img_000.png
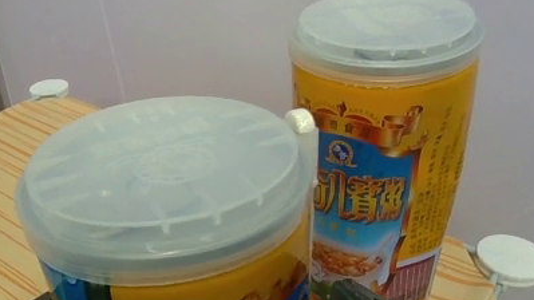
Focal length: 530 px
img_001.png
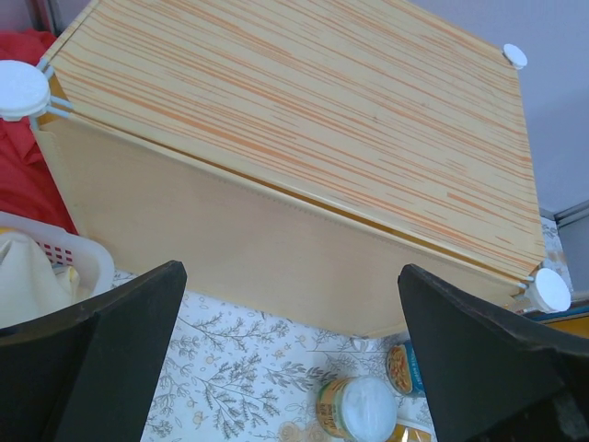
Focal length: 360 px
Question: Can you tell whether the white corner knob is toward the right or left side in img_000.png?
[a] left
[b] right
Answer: [b]

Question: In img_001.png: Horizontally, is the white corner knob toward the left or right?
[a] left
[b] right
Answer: [b]

